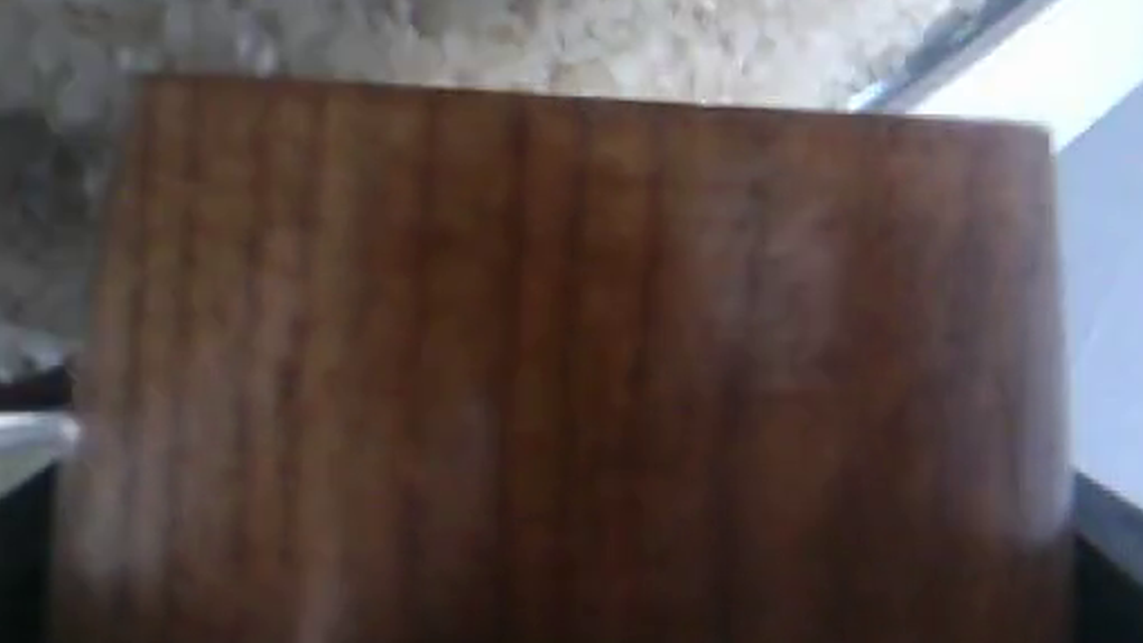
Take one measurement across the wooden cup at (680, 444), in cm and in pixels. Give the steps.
Actual size ≈ 7.0 cm
Opposite edges: (84, 444), (1065, 444)
Size in pixels = 1065 − 84 = 981 px
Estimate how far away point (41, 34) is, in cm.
10.1
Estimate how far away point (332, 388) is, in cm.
7.0
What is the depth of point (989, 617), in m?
0.074
